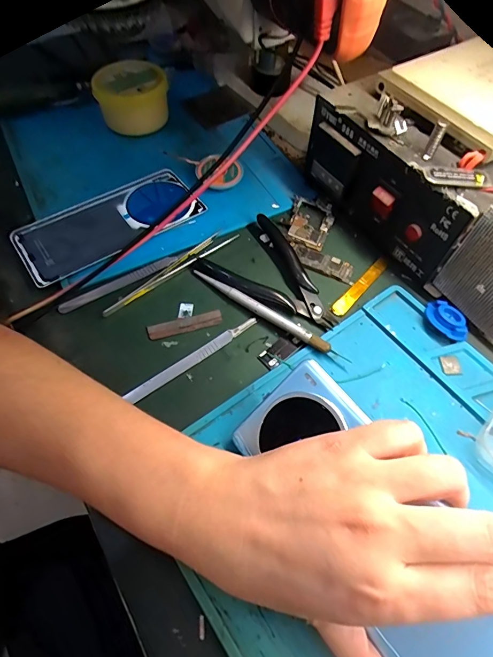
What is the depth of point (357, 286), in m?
0.322
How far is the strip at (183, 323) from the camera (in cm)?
30.3
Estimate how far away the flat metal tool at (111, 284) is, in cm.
32.2
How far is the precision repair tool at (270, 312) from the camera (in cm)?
30.4
